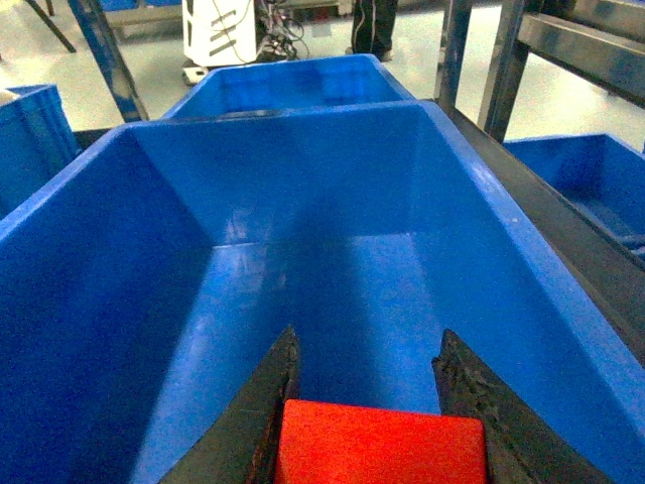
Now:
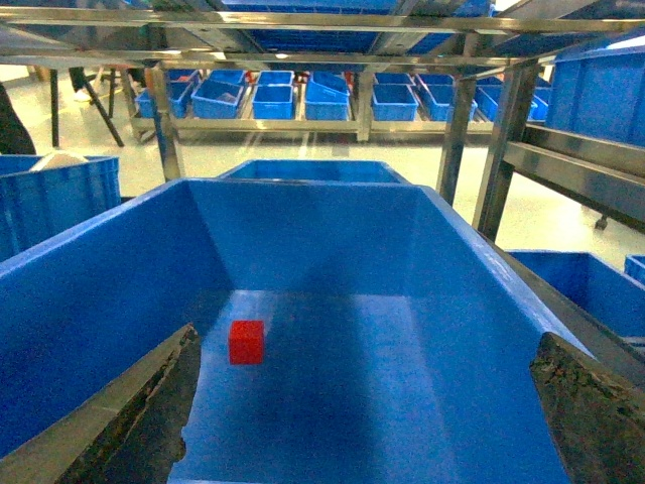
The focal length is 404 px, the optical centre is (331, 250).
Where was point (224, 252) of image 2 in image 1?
[195, 206]
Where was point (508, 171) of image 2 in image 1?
[523, 53]
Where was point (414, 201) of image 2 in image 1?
[414, 124]
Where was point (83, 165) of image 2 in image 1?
[12, 104]
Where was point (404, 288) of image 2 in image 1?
[408, 225]
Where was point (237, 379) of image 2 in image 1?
[229, 369]
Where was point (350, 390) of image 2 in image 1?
[357, 369]
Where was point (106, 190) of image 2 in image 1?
[52, 127]
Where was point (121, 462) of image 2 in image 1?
on the gripper
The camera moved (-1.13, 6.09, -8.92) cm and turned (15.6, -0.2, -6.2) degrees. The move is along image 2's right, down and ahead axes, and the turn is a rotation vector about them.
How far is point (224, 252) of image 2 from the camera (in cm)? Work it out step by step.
Same point in image 1: (195, 206)
Lens distortion: small
With the camera's turn undone = (195, 206) rotated by (-15.6, 0.2, 6.2) degrees = (196, 302)
Parallax in y = 302 - 252 = 50 px
Pixels from centre = 302 - 250 = 52 px
Depth = (focal length × move down - pixels from centre × move ahead) / parallax = (404 × 6.09 - 52 × (-8.92)) / 50 = (2460.36 - (-463.84)) / 50 = 2924.2 / 50 = 58.5 cm
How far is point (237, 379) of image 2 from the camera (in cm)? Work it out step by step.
Same point in image 1: (229, 369)
Lens distortion: small
With the camera's turn undone = (229, 369) rotated by (-15.6, 0.2, 6.2) degrees = (197, 488)
Parallax in y = 488 - 379 = 109 px
Pixels from centre = 488 - 250 = 238 px
Depth = (focal length × move down - pixels from centre × move ahead) / parallax = (404 × 6.09 - 238 × (-8.92)) / 109 = (2460.36 - (-2122.96)) / 109 = 4583.32 / 109 = 42.0 cm
